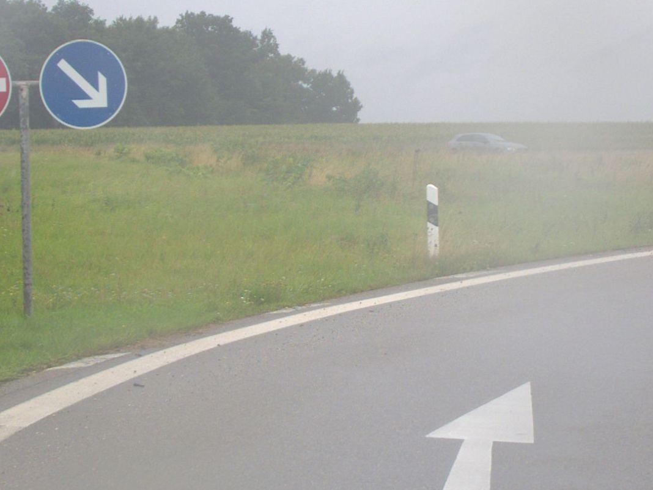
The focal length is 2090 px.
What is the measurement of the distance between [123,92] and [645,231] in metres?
15.1

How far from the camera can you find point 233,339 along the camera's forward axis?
16.3 m

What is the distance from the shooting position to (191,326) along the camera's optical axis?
17.0 meters

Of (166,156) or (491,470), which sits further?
(166,156)

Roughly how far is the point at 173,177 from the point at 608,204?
68.7 feet

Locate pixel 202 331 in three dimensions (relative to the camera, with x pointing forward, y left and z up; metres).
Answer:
(17.32, 1.02, -0.71)

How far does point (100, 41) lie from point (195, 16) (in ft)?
2.77

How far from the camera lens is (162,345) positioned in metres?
15.4

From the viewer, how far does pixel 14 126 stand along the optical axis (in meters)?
17.4

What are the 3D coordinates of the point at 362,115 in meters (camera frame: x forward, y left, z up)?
(17.53, -0.31, 1.07)

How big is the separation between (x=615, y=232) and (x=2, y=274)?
781 inches

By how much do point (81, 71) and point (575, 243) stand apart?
1204 centimetres

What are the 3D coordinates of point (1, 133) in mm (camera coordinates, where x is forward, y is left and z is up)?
(17422, 2712, 921)

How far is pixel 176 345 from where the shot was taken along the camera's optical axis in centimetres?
1552

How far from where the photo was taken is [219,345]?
1566 centimetres

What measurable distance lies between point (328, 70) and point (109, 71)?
1839mm

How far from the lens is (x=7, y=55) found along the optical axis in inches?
683

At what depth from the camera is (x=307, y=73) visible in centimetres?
1752

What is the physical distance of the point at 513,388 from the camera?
1374 cm
